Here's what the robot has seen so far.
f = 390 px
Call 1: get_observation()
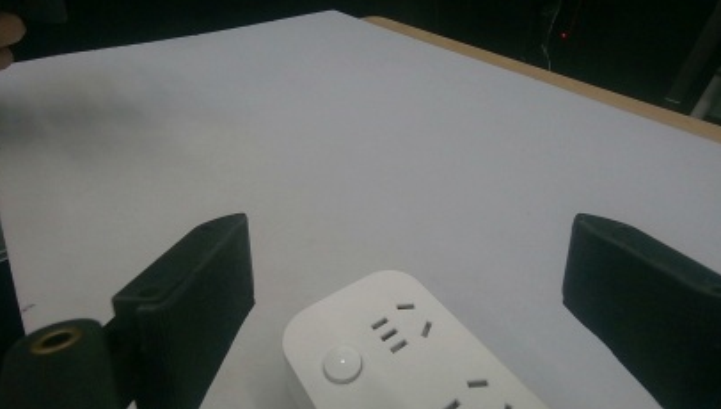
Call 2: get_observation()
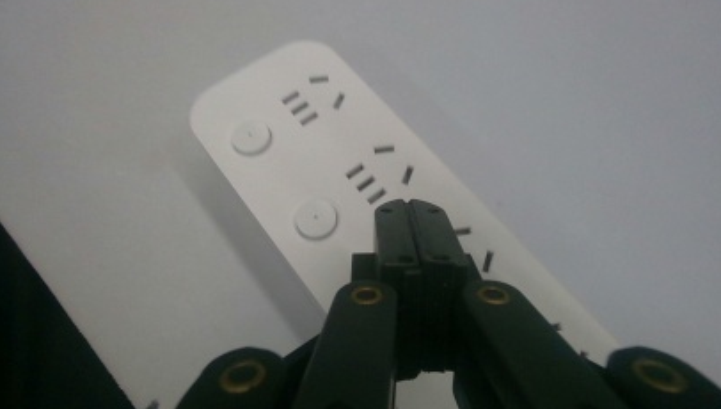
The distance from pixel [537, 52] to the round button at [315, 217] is 6.1 inches.
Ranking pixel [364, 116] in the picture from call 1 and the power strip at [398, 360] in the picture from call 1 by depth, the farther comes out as pixel [364, 116] in the picture from call 1.
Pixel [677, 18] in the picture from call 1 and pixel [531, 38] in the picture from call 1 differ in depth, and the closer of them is pixel [677, 18] in the picture from call 1.
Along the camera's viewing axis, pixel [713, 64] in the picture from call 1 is 55.9 inches out.
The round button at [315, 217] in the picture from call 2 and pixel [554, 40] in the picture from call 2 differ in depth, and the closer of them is the round button at [315, 217] in the picture from call 2.
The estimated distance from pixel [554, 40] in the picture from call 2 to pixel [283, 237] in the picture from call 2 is 7.1 inches.
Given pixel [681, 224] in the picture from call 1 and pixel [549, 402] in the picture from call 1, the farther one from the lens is pixel [681, 224] in the picture from call 1.
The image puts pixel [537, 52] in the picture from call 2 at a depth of 8.0 inches.
